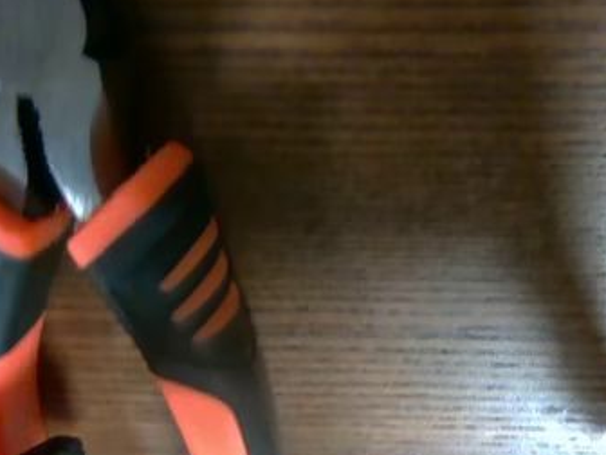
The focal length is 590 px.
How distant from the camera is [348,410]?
0.102m

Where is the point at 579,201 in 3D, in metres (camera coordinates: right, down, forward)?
(0.041, -0.004, 0.083)

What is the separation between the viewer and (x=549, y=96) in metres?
0.077

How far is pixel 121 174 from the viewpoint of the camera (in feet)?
0.248

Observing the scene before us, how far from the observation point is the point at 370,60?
78 mm

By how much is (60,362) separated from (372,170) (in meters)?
0.064

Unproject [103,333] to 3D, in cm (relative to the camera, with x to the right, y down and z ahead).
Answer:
(-3.3, 1.8, 10.1)

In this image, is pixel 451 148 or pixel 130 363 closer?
pixel 451 148

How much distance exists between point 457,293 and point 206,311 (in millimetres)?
39

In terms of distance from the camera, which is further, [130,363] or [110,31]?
[130,363]

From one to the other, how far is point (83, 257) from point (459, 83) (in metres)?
0.053

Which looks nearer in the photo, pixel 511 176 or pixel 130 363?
pixel 511 176

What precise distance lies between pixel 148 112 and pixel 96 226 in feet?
0.064

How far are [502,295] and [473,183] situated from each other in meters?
0.020

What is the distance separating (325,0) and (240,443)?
6.3 cm

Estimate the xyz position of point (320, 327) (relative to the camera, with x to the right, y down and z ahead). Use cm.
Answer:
(0.3, 1.7, 9.6)

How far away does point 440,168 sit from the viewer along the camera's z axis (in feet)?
0.273

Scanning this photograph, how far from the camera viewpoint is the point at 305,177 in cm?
8.6

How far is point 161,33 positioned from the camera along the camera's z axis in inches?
3.16

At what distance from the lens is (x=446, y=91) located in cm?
7.9

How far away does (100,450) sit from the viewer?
11.2cm
